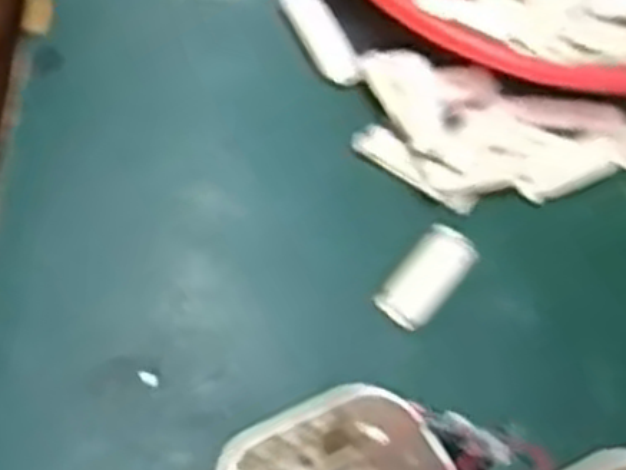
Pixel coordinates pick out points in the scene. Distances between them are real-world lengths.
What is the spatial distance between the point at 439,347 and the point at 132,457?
15.2 cm

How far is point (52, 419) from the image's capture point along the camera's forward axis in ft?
1.435

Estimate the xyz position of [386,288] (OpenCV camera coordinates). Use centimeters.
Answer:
(3.3, 2.5, 51.6)

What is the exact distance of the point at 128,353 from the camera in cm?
46.4

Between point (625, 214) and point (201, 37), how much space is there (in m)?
0.236

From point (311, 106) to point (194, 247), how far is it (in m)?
0.106

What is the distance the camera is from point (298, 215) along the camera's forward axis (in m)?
0.531

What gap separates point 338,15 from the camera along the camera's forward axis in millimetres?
593

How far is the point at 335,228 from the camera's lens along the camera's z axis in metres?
0.531

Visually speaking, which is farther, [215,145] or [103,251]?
[215,145]

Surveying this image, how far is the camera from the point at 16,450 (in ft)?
1.403

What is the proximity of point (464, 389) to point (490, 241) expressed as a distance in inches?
3.25

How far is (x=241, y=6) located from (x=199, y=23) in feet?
0.084

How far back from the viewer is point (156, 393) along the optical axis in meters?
0.457

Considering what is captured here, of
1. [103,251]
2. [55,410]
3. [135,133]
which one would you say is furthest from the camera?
[135,133]

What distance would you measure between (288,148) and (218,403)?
150 millimetres

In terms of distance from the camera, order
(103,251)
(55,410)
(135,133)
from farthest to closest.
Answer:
(135,133) → (103,251) → (55,410)

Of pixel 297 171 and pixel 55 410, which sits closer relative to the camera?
pixel 55 410

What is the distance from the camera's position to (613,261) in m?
0.555

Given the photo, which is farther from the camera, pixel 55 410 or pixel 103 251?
pixel 103 251

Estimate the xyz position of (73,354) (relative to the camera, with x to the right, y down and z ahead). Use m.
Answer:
(-0.104, 0.052, 0.454)

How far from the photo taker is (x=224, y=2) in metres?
0.592

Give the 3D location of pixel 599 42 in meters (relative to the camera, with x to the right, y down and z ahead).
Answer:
(0.152, -0.104, 0.613)
